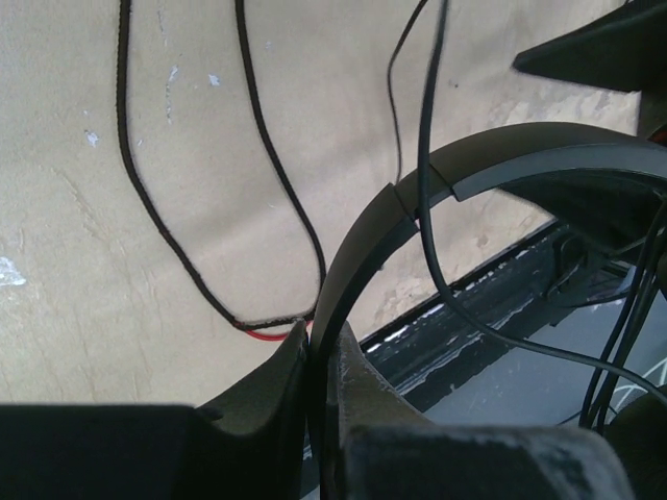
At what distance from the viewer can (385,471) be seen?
0.032m

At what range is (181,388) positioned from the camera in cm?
31.5

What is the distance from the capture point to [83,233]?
0.251 metres

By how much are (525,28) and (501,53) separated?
0.097ft

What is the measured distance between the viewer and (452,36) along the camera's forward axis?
31.8cm

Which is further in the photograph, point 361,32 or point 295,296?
point 295,296

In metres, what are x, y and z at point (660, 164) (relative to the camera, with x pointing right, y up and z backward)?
(0.072, 0.019, -0.095)

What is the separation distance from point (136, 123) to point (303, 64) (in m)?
0.104

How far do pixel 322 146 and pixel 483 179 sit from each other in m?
0.218

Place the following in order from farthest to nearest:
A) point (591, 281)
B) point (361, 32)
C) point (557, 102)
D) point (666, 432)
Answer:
1. point (591, 281)
2. point (557, 102)
3. point (361, 32)
4. point (666, 432)

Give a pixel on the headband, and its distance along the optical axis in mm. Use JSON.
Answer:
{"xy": [527, 156], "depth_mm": 93}

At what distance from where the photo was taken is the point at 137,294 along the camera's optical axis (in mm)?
277

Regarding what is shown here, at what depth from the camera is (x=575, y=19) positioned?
1.210 ft

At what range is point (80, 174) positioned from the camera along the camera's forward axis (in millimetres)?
240

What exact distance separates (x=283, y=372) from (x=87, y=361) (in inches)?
9.08

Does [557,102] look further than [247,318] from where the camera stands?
Yes

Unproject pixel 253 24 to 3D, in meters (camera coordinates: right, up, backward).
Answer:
(-0.045, 0.127, -0.253)

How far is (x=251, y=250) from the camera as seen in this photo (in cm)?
30.3
